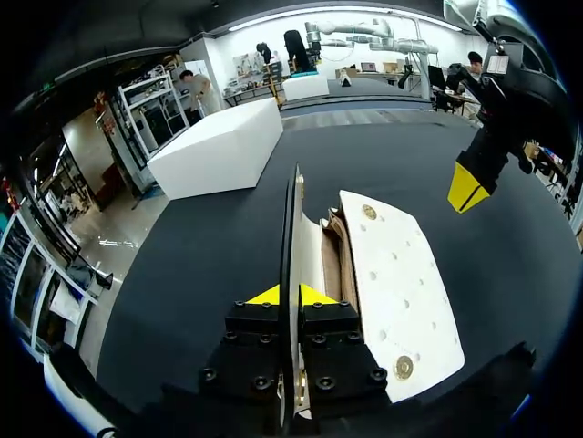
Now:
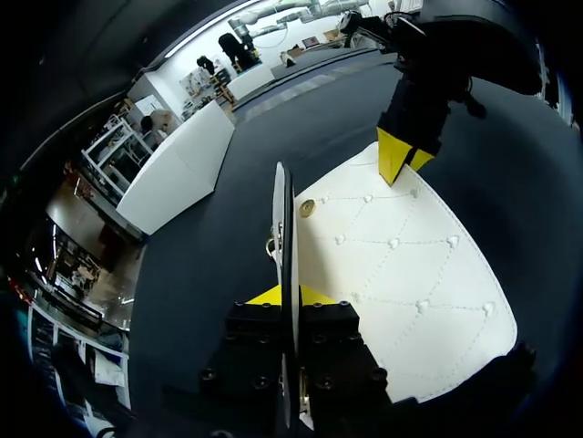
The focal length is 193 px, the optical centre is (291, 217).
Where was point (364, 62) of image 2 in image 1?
[417, 114]
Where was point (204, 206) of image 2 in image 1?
[241, 198]
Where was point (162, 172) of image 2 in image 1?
[213, 149]
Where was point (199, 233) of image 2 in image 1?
[233, 221]
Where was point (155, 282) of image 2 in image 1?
[168, 249]
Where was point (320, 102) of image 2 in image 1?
[371, 142]
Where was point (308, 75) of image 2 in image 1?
[362, 104]
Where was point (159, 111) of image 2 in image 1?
[200, 77]
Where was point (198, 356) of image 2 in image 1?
[207, 336]
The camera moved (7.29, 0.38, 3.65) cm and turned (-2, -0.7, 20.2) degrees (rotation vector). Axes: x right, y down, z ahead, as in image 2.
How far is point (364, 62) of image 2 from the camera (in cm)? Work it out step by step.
In image 1: (417, 114)
Lens distortion: too large to triangulate
Depth ~ 61.9 cm
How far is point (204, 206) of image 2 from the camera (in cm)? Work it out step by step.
In image 1: (241, 198)
Lens distortion: too large to triangulate
Depth ~ 39.7 cm
